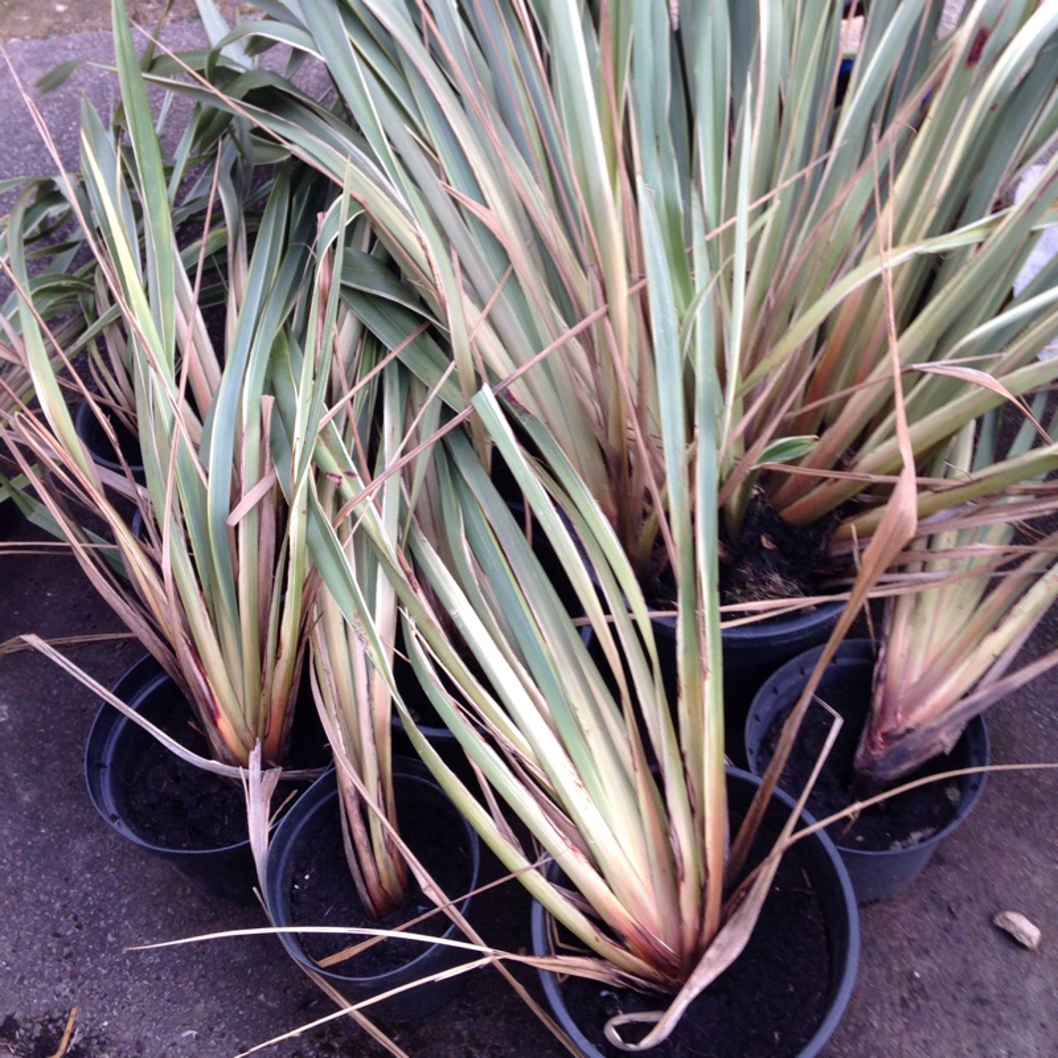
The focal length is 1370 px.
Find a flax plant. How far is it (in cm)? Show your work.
Location: (537, 657)
Edge pixels: (345, 261), (683, 1008)
Apparent span = sqrt((683 - 345)^2 + (1008 - 261)^2) = 820 px
Physical span ≈ 62.0 cm
Depth = focal length * physical span / apparent span = 1370 * 62.0 / 820 = 103.6 cm
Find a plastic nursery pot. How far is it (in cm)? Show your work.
Location: (854, 712)
Edge pixels: (788, 661), (931, 854)
Apparent span = sqrt((931 - 788)^2 + (854 - 661)^2) = 240 px
Physical span ≈ 20.7 cm
Depth = focal length * physical span / apparent span = 1370 * 20.7 / 240 = 118.2 cm
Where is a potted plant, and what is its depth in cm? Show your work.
Location: (369, 792)
Edge pixels: (336, 204), (389, 1017)
Apparent span = sqrt((389 - 336)^2 + (1017 - 204)^2) = 815 px
Physical span ≈ 67.7 cm
Depth = focal length * physical span / apparent span = 1370 * 67.7 / 815 = 113.8 cm
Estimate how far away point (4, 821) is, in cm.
136.9
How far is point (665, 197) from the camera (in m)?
1.090
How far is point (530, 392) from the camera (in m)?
1.185
